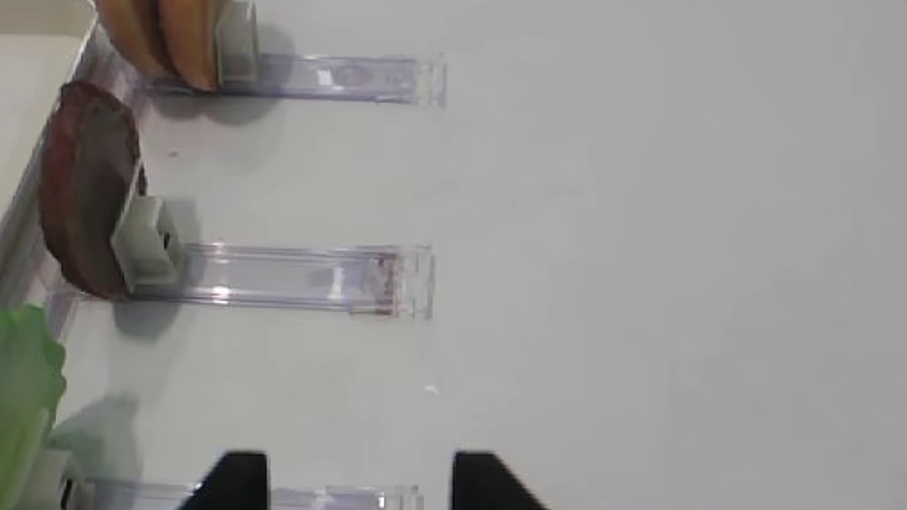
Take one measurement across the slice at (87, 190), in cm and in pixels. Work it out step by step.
Real span ≈ 7.4 cm
Edges: (79, 288), (97, 86)
Apparent span = √((97 − 79)² + (288 − 86)²) = 203 px
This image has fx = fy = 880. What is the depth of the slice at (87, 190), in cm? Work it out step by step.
Depth = focal length × real span ÷ apparent span = 880 × 7.4 ÷ 203 = 32.1 cm
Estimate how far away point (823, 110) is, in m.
0.450
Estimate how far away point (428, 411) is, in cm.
33.7
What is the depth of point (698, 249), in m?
0.391
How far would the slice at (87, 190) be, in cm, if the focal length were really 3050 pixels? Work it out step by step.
Depth = focal length × real span ÷ apparent span = 3050 × 7.4 ÷ 203 = 111.2 cm
